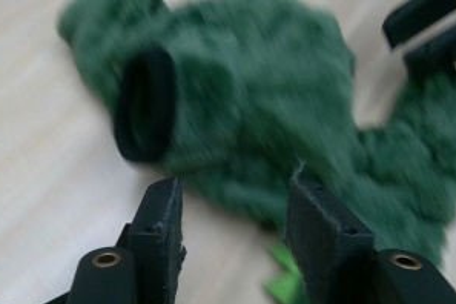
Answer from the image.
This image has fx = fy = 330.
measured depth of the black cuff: 16.8 cm.
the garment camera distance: 15.4 cm.
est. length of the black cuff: 5.2 cm.
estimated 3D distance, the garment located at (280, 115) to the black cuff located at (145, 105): 6.7 cm.
